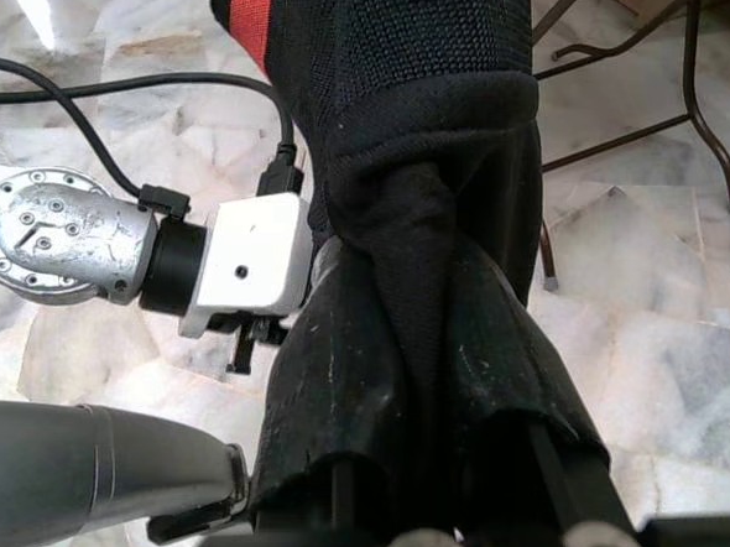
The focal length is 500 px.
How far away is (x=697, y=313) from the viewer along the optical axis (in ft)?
2.889

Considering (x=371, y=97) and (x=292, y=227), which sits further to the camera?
(x=292, y=227)

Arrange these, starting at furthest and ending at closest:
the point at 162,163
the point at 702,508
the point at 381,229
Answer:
the point at 162,163
the point at 702,508
the point at 381,229

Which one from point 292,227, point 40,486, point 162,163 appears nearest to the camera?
point 292,227

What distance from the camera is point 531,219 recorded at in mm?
123

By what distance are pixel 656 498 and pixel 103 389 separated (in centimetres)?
93.8

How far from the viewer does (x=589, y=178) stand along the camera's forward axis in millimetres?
1066

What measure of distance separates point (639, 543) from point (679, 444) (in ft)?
2.902

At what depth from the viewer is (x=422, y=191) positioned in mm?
67

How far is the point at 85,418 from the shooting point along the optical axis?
0.313m

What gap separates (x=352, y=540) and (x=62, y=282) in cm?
22.9

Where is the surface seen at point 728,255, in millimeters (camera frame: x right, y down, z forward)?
(687, -34, 925)

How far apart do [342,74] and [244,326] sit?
0.616 feet

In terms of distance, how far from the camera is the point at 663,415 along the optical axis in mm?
807

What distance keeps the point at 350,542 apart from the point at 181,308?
21.0cm

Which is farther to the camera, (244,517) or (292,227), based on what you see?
(244,517)

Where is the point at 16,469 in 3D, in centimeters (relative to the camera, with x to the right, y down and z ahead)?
(-17.6, 9.9, 25.6)

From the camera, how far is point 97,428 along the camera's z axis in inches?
12.41

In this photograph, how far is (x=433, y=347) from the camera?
0.061m

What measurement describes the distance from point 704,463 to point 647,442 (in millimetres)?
81

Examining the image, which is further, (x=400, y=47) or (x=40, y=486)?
(x=40, y=486)

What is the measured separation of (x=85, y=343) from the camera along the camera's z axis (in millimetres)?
963

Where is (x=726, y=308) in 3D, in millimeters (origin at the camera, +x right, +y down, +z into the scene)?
(646, 63, 876)
